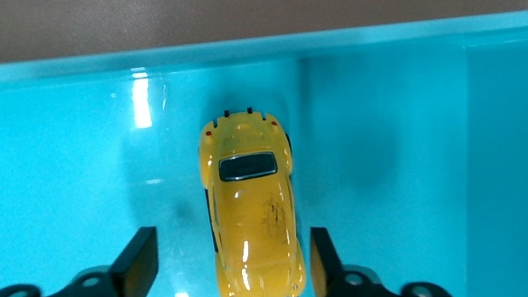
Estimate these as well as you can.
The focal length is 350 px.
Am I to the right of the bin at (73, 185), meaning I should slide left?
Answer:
Yes
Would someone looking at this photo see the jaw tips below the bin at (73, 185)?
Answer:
Yes
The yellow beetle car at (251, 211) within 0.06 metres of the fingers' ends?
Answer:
Yes
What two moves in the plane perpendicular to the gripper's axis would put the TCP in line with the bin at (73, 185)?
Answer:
Left by 0.082 metres, up by 0.022 metres
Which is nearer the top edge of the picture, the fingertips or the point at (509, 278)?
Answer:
The fingertips
